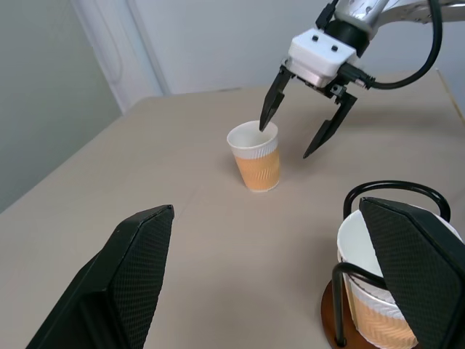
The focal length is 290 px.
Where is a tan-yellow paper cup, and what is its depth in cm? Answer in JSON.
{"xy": [254, 148], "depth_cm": 37.2}
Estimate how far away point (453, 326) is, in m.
0.063
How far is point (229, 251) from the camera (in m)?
0.344
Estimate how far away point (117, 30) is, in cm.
85.1
